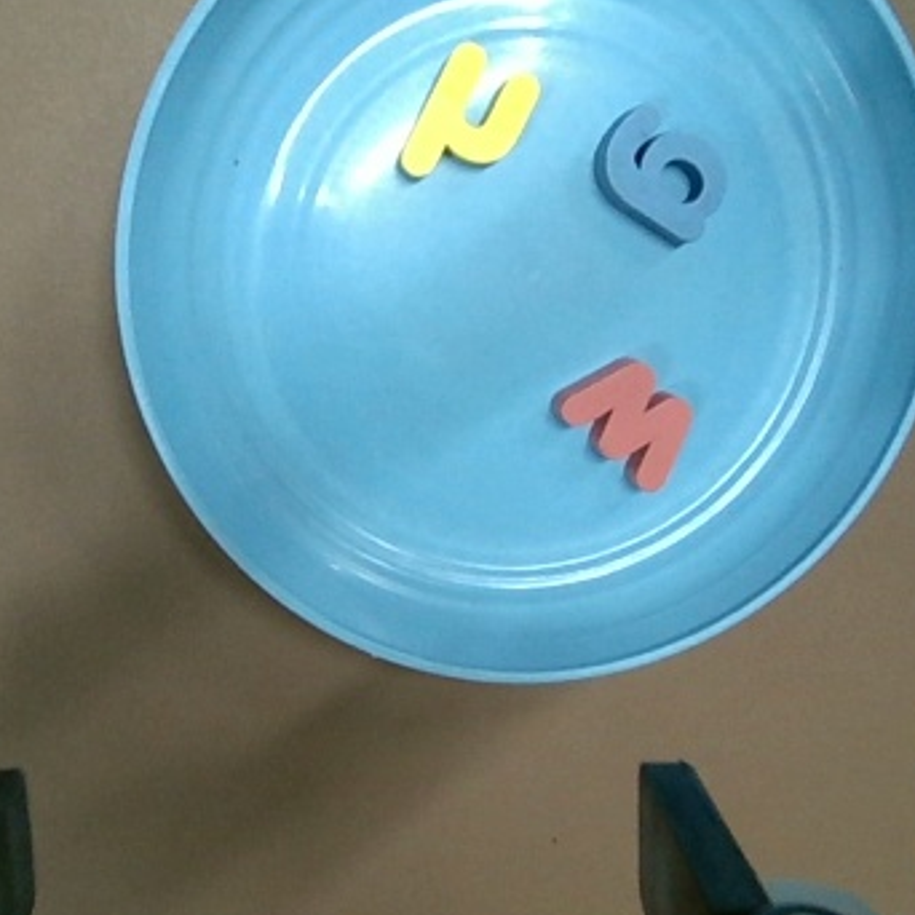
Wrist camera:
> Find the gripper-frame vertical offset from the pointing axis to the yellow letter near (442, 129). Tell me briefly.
Move the gripper 11.4 cm up.
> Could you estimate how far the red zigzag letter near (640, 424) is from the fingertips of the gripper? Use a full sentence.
The gap between the jaw tips and the red zigzag letter near (640, 424) is about 13.3 cm.
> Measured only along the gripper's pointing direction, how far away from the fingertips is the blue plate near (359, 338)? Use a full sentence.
The forward offset of the blue plate from the gripper's fingertips along the gripper's axis is 9.7 cm.
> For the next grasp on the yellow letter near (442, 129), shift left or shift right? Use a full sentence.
The yellow letter near (442, 129) is positioned to the gripper's right.
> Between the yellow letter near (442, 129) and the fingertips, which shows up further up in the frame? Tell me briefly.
The yellow letter near (442, 129) is further up in the frame.
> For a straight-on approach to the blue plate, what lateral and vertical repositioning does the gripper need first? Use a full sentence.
The end effector points straight at the blue plate after shifting 0.1 cm to the right and 6.5 cm up.
